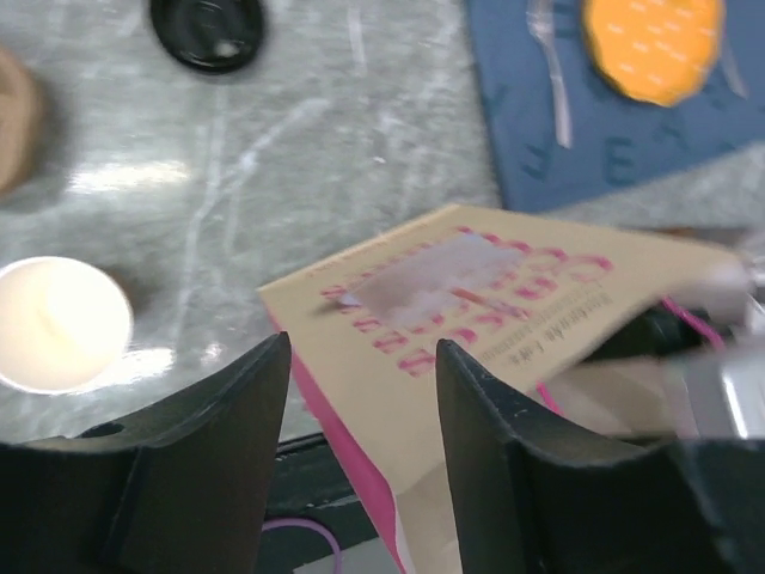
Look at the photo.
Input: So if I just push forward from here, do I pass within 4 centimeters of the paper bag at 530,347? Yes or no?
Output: no
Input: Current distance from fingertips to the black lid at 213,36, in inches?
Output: 13.7 inches from the fingertips.
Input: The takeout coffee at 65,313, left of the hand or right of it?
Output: Left, I think.
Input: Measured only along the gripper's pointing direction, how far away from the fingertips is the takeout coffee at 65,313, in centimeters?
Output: That'd be 13.2 centimeters.
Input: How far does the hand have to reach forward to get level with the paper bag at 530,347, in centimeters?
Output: 2.7 centimeters from the fingertips.
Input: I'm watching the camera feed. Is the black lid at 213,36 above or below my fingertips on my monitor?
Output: The black lid at 213,36 appears above the fingertips in the photo.
